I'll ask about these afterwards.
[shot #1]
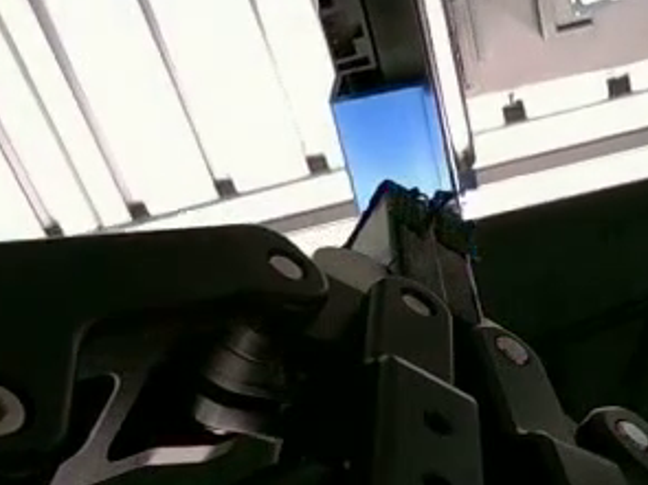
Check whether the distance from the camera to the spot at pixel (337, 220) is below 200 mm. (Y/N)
N
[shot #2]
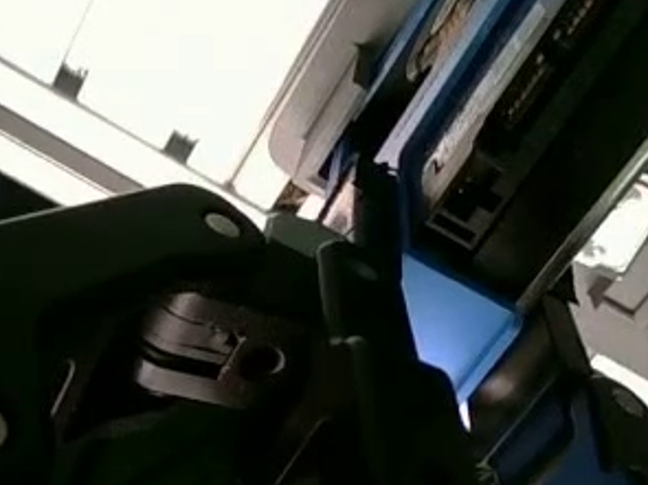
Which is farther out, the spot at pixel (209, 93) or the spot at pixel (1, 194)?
the spot at pixel (1, 194)
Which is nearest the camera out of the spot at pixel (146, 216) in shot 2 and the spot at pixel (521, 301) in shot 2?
the spot at pixel (146, 216) in shot 2
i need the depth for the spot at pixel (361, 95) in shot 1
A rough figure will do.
173 mm
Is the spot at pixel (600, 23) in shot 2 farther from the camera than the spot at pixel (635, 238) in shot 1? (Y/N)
N
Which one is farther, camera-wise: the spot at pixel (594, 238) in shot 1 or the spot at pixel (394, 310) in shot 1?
the spot at pixel (594, 238) in shot 1
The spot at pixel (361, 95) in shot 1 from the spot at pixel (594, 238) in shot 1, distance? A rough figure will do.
1121 mm
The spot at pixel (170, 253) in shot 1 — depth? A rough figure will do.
104 mm
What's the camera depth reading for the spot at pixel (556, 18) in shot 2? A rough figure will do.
133 mm
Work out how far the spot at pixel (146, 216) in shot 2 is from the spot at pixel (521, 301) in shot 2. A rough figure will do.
61 mm
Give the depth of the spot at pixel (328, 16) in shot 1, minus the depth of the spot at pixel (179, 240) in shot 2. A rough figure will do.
66 mm
